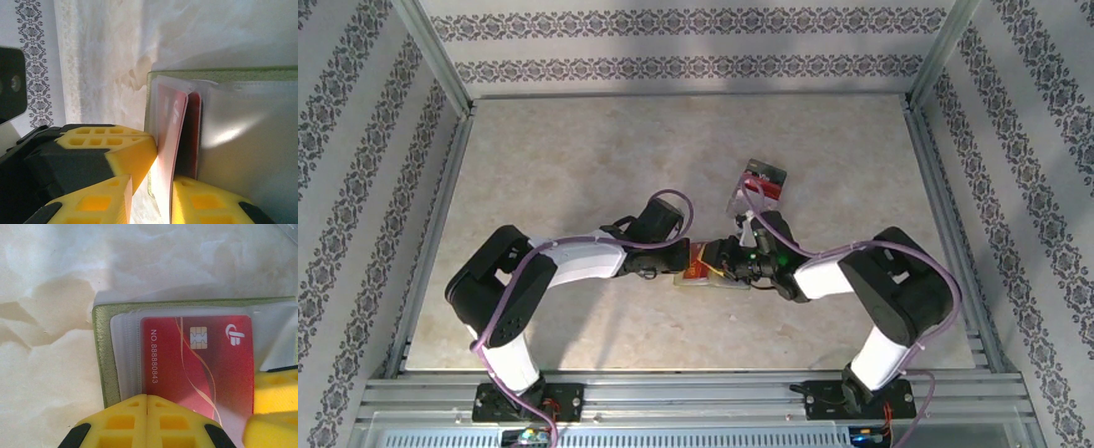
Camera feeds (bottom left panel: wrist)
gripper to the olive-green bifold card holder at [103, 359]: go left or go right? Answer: left
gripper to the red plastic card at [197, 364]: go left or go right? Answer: right
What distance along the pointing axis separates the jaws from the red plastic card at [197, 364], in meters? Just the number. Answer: 0.005
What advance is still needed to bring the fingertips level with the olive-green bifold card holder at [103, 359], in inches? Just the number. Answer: 0.2
